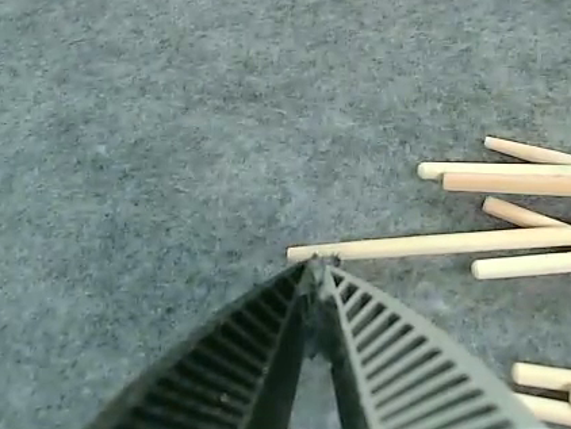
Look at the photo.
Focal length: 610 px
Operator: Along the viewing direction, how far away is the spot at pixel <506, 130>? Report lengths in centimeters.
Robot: In camera coordinates, the spot at pixel <506, 130> has a depth of 19.2 centimeters.
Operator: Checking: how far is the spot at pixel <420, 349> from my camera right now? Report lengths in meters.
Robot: The camera sees the spot at pixel <420, 349> at a depth of 0.101 meters.
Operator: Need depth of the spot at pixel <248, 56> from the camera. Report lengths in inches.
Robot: In camera coordinates, the spot at pixel <248, 56> has a depth of 9.0 inches.
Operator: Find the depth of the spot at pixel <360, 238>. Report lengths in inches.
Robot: Looking through the camera, the spot at pixel <360, 238> is about 7.3 inches away.
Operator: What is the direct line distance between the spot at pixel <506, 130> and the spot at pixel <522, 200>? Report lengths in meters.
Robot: The spot at pixel <506, 130> and the spot at pixel <522, 200> are 0.026 meters apart.
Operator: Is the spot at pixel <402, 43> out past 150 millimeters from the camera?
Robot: yes
